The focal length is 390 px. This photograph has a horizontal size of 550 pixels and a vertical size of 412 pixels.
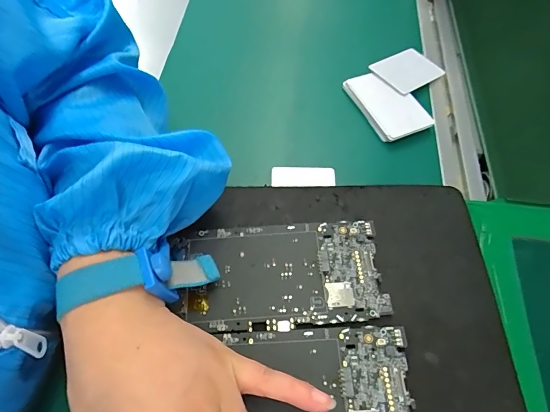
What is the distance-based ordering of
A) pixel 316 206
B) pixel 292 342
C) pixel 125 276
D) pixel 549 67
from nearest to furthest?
1. pixel 125 276
2. pixel 292 342
3. pixel 316 206
4. pixel 549 67

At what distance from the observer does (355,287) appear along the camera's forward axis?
0.263 metres

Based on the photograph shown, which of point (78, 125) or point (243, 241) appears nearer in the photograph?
point (78, 125)

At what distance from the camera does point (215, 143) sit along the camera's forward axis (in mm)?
273

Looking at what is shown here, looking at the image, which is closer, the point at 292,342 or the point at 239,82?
the point at 292,342

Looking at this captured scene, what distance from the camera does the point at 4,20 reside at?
20.9 centimetres

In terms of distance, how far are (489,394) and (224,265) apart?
0.178 metres

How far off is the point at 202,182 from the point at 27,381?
0.484ft

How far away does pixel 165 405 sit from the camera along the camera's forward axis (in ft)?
0.600

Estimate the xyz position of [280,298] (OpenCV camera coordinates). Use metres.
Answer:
(0.004, 0.061, 0.260)

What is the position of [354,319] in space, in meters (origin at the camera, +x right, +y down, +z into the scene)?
(0.051, 0.073, 0.254)

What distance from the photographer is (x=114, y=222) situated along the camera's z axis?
0.748ft

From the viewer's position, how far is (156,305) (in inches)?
8.94

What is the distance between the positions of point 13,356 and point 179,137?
15.7cm

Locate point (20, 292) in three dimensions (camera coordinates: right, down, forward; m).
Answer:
(-0.131, 0.045, 0.203)

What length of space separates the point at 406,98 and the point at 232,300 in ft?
0.950

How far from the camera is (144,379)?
189 millimetres

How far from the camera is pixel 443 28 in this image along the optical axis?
512 mm

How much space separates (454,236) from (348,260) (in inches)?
2.97

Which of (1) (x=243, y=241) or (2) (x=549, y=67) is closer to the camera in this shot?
(1) (x=243, y=241)

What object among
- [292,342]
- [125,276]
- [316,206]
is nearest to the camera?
[125,276]

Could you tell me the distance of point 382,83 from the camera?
0.424 metres

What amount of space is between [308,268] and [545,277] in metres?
0.204
